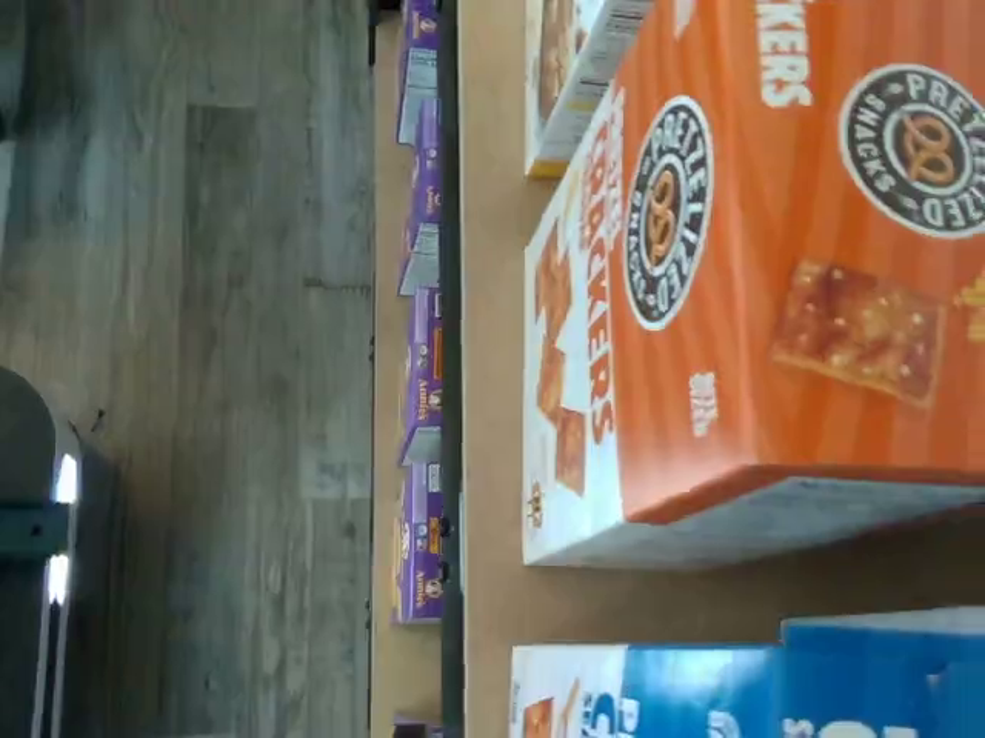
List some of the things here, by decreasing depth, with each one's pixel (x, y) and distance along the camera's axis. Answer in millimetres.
- purple snack box: [417, 76]; 1000 mm
- purple snack box: [420, 251]; 958 mm
- purple snack box: [422, 402]; 847 mm
- purple snack box: [419, 597]; 799 mm
- white and yellow box: [574, 48]; 340 mm
- blue cracker box: [556, 691]; 290 mm
- orange cracker box: [754, 279]; 186 mm
- blue cracker box: [911, 674]; 162 mm

